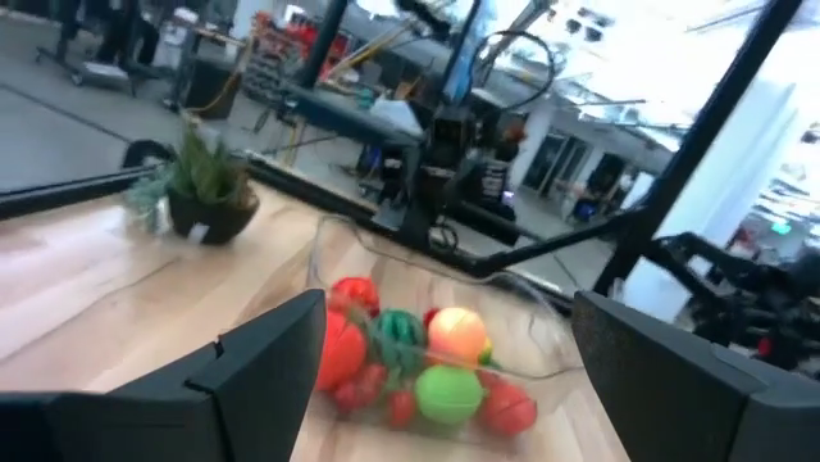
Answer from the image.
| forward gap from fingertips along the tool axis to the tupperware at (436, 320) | 22 cm |
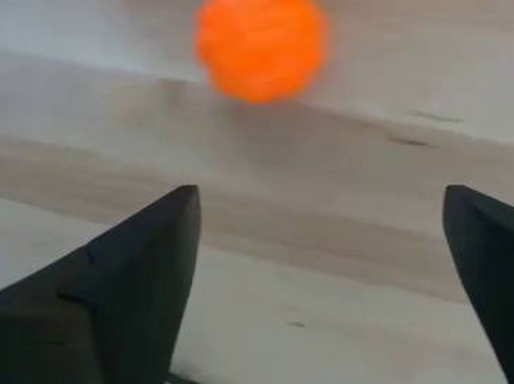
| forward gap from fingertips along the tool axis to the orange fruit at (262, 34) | 8 cm |
